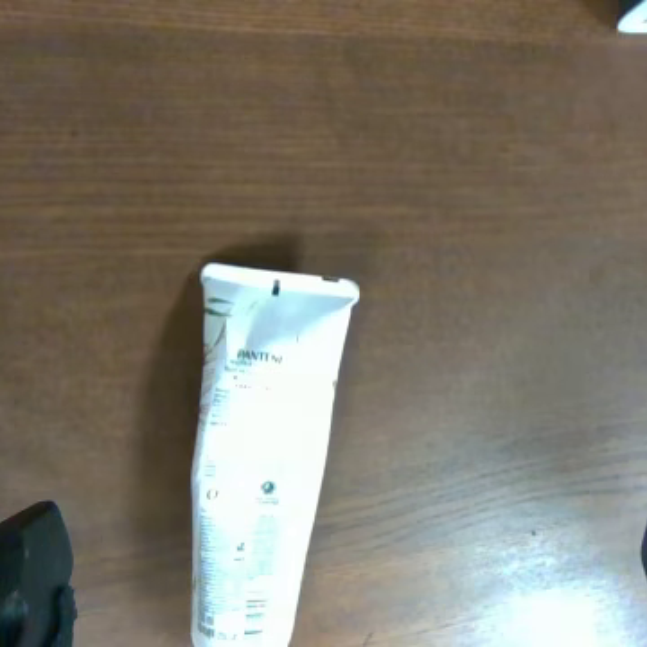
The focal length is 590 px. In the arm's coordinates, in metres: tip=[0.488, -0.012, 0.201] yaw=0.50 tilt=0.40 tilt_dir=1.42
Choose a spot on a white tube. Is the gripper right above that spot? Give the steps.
White tube: pixel (277, 313)
Where the gripper would land: (260, 346)
Offset right in the image: about 0.009 m
Offset up in the image: about 0.014 m
Image right, in the arm's axes = (cos(yaw), sin(yaw)) = (cos(0.50), sin(0.50)) = (0.878, 0.479)
Image up, in the arm's axes = (-sin(yaw), cos(yaw)) = (-0.479, 0.878)
Move = offset right * image right + offset up * image up = 0.009 * (0.878, 0.479) + 0.014 * (-0.479, 0.878) = (0.001, 0.017) m
New position = tip + move = (0.488, -0.012) + (0.001, 0.017) = (0.489, 0.005) m
Distance to move = sqrt(0.001^2 + 0.017^2) = 0.017 m
Lined up (within 0.02 m)? 0.017 < 0.02, so yes
